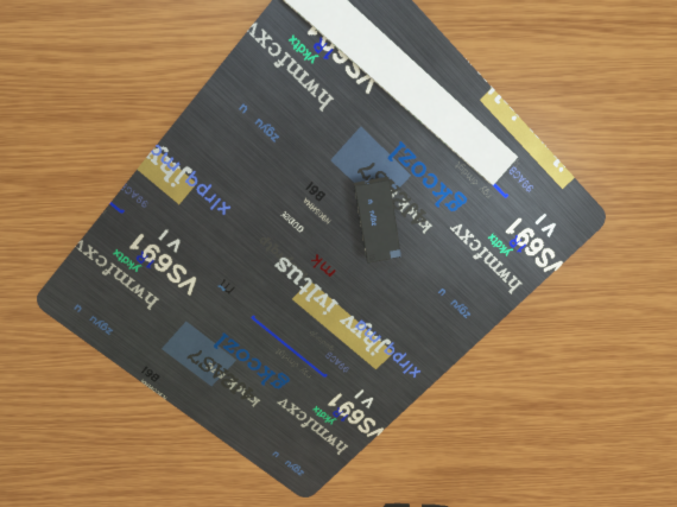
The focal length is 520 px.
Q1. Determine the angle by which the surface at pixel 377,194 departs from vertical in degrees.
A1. around 90 degrees

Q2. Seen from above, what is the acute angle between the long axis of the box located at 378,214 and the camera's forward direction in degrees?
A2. around 7 degrees

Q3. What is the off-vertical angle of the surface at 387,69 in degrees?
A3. around 90 degrees

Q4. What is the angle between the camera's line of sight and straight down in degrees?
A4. around 15 degrees

